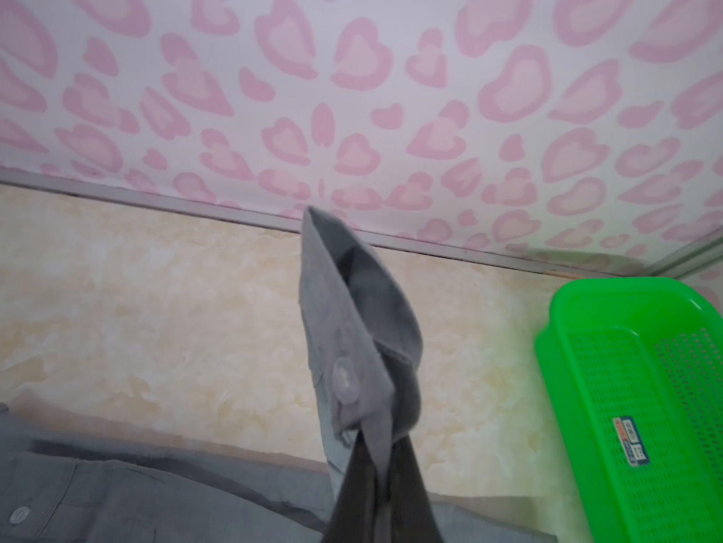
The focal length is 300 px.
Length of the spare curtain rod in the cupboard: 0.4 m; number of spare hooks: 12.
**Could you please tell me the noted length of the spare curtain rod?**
0.4 m

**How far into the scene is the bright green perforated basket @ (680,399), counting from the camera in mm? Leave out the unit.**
410

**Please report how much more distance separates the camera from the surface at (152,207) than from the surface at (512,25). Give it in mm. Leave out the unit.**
209

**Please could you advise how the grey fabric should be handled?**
Grip it gently and avoid snagging the buttons.

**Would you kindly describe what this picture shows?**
A dark gripper holds up part of a grey garment with buttons over a beige marbled surface, with a green plastic basket to the right and a pink patterned panel behind.

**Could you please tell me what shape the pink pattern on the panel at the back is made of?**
The pattern is made mostly of heart shapes.

